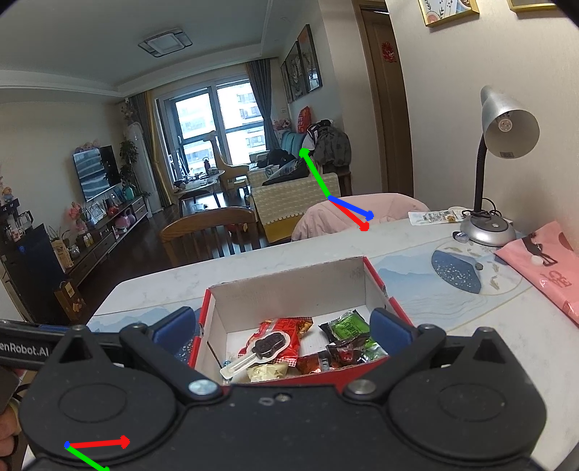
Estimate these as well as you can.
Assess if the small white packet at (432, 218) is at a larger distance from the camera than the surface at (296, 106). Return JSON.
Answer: {"result": false}
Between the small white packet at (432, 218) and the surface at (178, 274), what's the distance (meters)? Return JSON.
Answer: {"result_m": 0.796}
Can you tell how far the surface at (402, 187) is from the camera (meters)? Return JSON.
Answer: {"result_m": 2.375}
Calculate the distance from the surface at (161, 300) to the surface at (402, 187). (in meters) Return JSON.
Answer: {"result_m": 2.369}
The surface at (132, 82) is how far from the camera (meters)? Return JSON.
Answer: {"result_m": 3.510}
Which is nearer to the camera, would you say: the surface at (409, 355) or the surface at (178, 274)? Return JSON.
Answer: {"result": "surface at (409, 355)"}
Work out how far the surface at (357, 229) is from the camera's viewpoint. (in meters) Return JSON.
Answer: {"result_m": 0.795}
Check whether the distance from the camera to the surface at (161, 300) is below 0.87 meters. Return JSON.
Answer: {"result": true}
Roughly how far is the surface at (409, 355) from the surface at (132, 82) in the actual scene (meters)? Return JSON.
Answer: {"result_m": 5.246}
